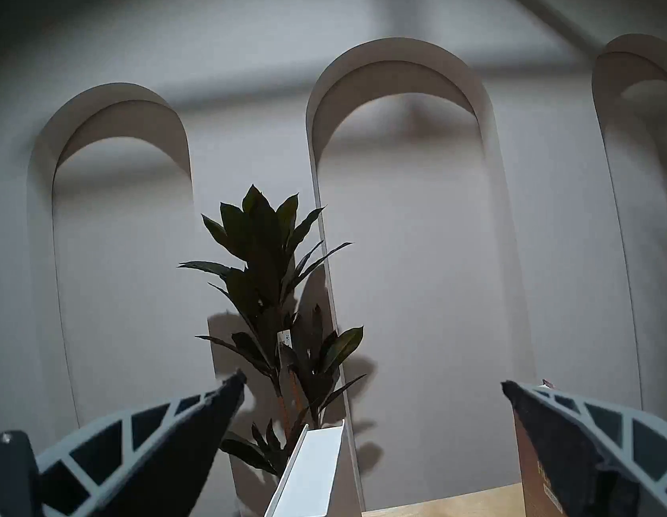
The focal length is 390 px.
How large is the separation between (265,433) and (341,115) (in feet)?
4.64

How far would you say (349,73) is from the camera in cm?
181.3

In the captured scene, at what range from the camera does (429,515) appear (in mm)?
579

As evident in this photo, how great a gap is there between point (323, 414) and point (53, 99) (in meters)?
1.84

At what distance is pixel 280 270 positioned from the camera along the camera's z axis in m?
1.34

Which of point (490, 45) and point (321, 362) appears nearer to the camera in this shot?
point (321, 362)

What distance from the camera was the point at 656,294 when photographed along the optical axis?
5.348 feet

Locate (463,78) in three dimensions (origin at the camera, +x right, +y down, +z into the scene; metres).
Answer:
(0.572, -0.819, 1.676)

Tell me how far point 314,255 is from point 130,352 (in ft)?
3.14

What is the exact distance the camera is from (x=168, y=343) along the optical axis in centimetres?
173.0

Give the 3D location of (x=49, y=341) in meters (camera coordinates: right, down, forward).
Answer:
(-1.284, 0.361, 1.671)

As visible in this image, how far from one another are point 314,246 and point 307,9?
1.04 meters

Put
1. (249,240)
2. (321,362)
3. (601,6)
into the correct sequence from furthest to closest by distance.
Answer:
1. (601,6)
2. (321,362)
3. (249,240)

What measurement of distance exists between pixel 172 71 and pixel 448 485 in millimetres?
2203

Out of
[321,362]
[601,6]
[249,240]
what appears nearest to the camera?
[249,240]

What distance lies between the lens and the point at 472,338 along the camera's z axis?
1.67m

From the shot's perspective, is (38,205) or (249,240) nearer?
(249,240)

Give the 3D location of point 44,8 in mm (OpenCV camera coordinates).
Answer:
(-1498, -1272, 1734)

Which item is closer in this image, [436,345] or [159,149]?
[436,345]

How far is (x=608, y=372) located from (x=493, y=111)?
122.8 centimetres

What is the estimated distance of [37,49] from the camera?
1.71 m

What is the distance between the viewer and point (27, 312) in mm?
1594

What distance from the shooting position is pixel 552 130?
154.2 cm
